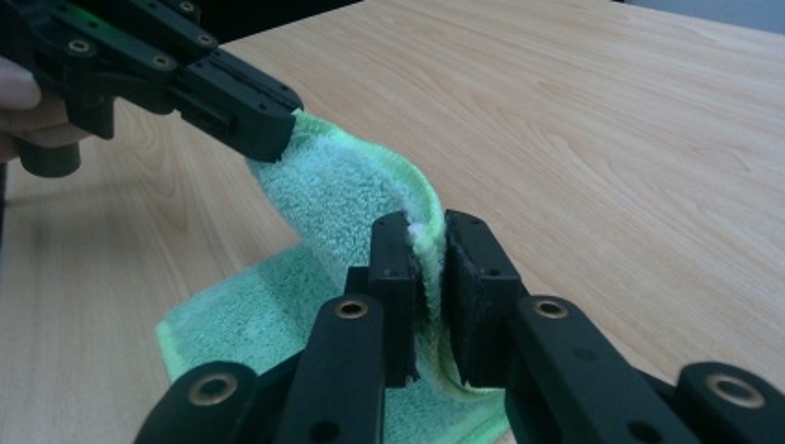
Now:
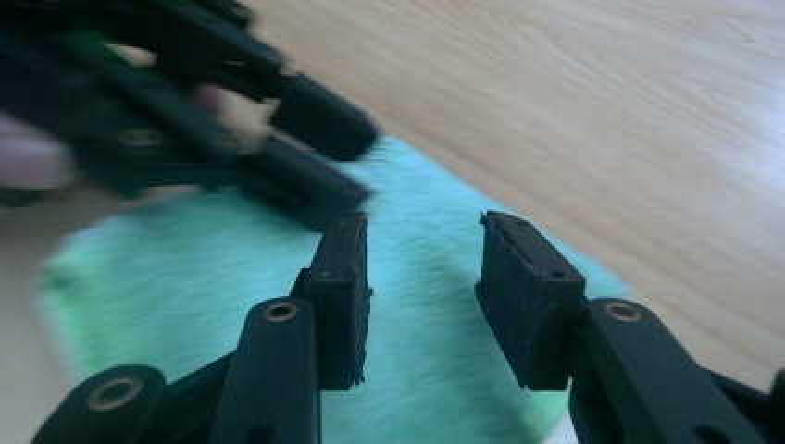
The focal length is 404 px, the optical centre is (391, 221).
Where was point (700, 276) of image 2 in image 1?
[661, 356]
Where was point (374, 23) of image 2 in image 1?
[432, 120]
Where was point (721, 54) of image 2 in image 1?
[718, 178]
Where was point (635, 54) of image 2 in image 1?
[644, 169]
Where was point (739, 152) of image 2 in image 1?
[717, 261]
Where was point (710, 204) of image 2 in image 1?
[682, 300]
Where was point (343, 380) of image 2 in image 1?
on the gripper
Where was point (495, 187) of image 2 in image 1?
hidden
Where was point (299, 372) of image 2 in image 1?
on the gripper
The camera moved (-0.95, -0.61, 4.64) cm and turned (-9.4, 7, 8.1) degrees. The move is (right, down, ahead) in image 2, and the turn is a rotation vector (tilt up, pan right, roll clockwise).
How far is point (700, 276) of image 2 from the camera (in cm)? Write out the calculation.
Match in image 1: (661, 356)
Lens distortion: small
Without the rotation = (661, 356) rotated by (9.4, -7, -8.1) degrees = (598, 247)
Shift in x = 598 - 700 = -102 px
Pixels from centre = 598 - 391 = 207 px
Depth = (focal length * move right - pixels from centre * move ahead) / shift = (404 * (-0.95) - 207 * 4.64) / (-102) = (-383.8 - 960.48) / (-102) = -1344.28 / (-102) = 13.2 cm
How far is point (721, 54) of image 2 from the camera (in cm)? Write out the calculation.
Match in image 1: (718, 178)
Lens distortion: small
Without the rotation = (718, 178) rotated by (9.4, -7, -8.1) degrees = (641, 75)
Shift in x = 641 - 721 = -80 px
Pixels from centre = 641 - 391 = 250 px
Depth = (focal length * move right - pixels from centre * move ahead) / shift = (404 * (-0.95) - 250 * 4.64) / (-80) = (-383.8 - 1160) / (-80) = -1543.8 / (-80) = 19.3 cm
